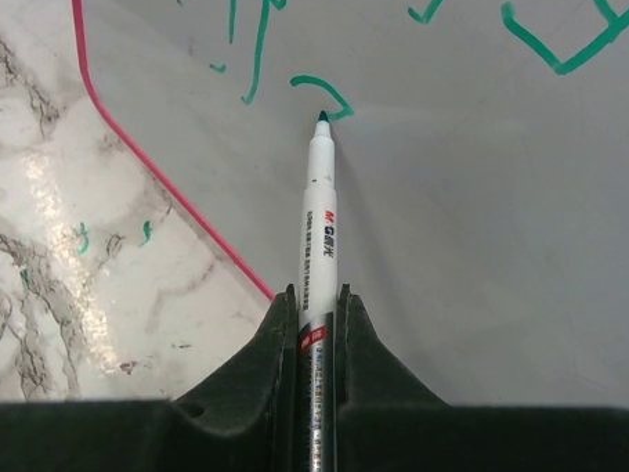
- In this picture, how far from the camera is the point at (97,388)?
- ~29.4 cm
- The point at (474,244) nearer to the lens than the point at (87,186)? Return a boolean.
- True
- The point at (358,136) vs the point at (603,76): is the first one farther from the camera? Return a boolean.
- True
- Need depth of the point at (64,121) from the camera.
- ~33.1 cm
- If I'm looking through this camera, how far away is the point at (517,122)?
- ~13.5 cm
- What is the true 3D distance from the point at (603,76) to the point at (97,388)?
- ~27.8 cm
